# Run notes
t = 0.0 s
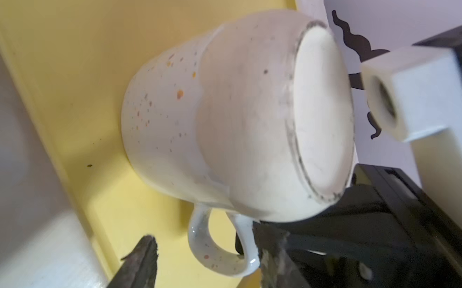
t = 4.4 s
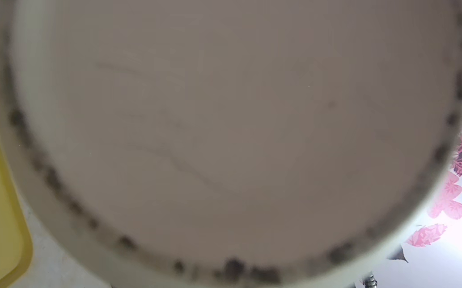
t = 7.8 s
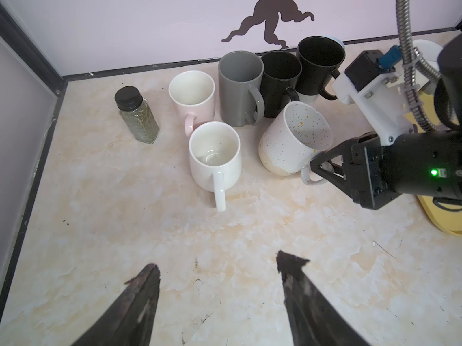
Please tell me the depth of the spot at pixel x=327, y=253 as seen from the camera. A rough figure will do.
13 inches
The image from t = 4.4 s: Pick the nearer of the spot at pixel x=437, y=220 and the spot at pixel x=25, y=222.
the spot at pixel x=25, y=222
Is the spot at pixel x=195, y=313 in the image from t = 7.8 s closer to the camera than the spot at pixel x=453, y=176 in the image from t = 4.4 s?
yes
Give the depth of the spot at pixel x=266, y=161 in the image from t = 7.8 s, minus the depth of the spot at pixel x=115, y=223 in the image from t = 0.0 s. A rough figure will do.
8 inches
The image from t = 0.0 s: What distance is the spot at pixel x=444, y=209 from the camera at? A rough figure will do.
5 inches
